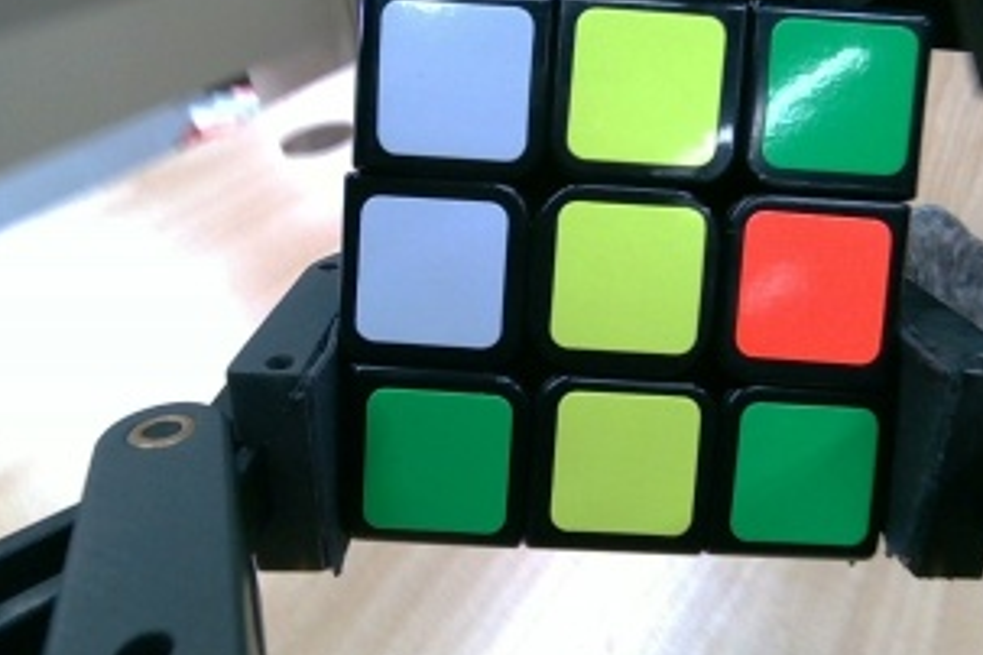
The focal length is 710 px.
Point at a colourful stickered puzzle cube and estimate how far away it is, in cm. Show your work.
Pixel: (631, 183)
Edges: (345, 255), (895, 291)
Size in pixels = sqrt((895 - 345)^2 + (291 - 255)^2) = 551 px
Physical size: about 6.2 cm
Distance from the camera = focal length * physical size / size in pixels = 710 * 6.2 / 551 = 8.0 cm
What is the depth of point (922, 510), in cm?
7.5
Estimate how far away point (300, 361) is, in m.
0.075
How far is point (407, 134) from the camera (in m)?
0.078
